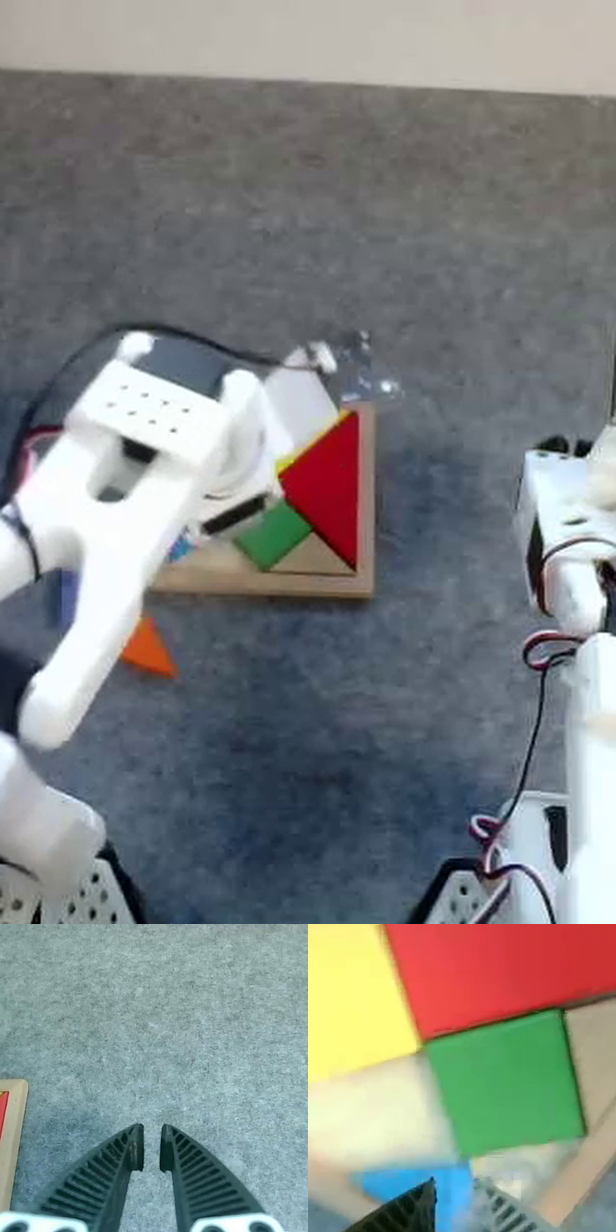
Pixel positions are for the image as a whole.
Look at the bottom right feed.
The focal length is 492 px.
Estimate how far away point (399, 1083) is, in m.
0.14
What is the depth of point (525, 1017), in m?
0.12
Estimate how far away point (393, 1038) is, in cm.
12.9
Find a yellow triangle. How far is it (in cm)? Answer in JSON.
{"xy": [315, 986], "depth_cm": 12.6}
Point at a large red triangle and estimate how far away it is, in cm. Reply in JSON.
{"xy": [505, 931], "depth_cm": 11.7}
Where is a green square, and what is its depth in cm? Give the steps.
Position in the image: (505, 1079)
Edges: (441, 1097), (574, 1072)
Apparent size = √((574 − 441)² + (1097 − 1072)²) = 135 px
True size ≈ 3.6 cm
Distance = focal length × true size ÷ apparent size = 492 × 3.6 ÷ 135 = 13.1 cm
